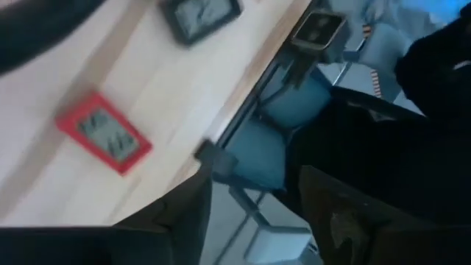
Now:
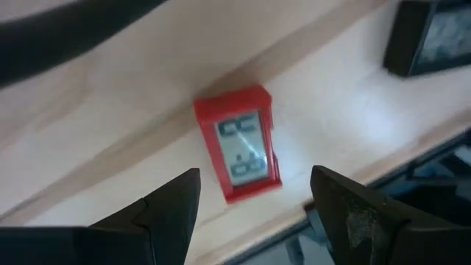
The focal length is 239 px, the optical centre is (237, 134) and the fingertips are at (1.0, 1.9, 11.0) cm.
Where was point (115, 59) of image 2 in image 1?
out of view
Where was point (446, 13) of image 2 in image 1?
[184, 1]
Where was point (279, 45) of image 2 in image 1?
[93, 59]
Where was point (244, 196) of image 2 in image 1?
[130, 164]
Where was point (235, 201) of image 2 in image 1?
[125, 170]
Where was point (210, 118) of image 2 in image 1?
[68, 123]
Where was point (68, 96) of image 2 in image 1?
out of view
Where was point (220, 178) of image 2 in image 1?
[104, 159]
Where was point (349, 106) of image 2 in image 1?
[172, 76]
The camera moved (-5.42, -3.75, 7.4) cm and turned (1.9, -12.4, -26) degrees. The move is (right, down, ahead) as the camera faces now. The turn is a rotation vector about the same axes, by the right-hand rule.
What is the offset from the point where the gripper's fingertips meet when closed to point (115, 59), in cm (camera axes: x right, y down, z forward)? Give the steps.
In image 1: out of view, so can't triangulate
Depth by eye ≈ 10.0 cm
Right of the camera = (x - centre x) · depth / focal length = (115 - 237) · 10.0 / 239 = -5.1 cm
Down from the camera = (y - centre y) · depth / focal length = (59 - 134) · 10.0 / 239 = -3.1 cm
Offset = (right, down, depth) - fingertips = (-5.1, -3.1, 10.0) - (1.0, 1.9, 11.0) = (-6.1, -5.0, -1.0) cm
Between the fingers? no
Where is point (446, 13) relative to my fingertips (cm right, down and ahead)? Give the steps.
In image 1: (184, 1)
Lens distortion: small
Without the rotation = (184, 1) rotated by (-1.9, 12.4, 26) degrees = (296, 13)
Disparity in x = 296 - 446 = -150 px
Pixels from centre = 296 - 237 = 59 px
Depth = (focal length · move right - pixels from centre · move ahead) / disparity = (239 · (-5.42) - 59 · 7.4) / (-150) = (-1295.38 - 436.6) / (-150) = -1731.98 / (-150) = 11.5 cm
Right of the camera ≈ 10.2 cm
Down from the camera ≈ -5.8 cm
Offset = (right, down, depth) - fingertips = (10.2, -5.8, 11.5) - (1.0, 1.9, 11.0) = (9.2, -7.7, 0.5) cm
Between the fingers? no
